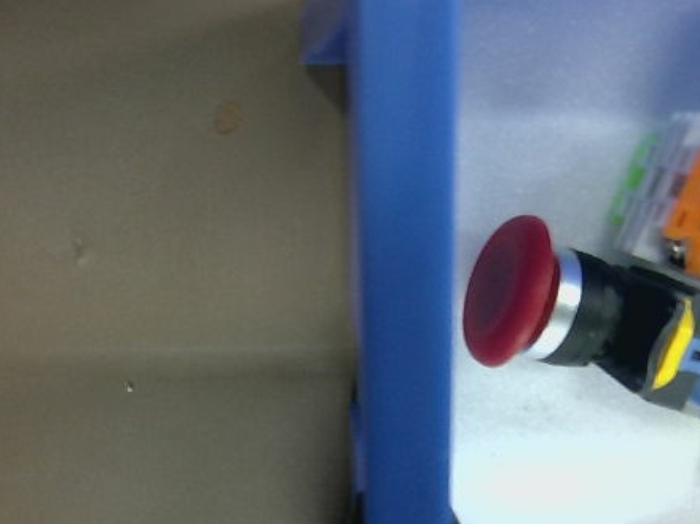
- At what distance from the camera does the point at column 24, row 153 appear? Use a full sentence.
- The point at column 24, row 153 sits 20.8 centimeters from the camera.
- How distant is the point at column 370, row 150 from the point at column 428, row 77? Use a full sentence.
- Measured in 3D, the distance from the point at column 428, row 77 to the point at column 370, row 150 is 1.0 centimeters.
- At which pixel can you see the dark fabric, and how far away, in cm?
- I can't tell, because I don't see any dark fabric.
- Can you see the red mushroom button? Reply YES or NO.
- YES
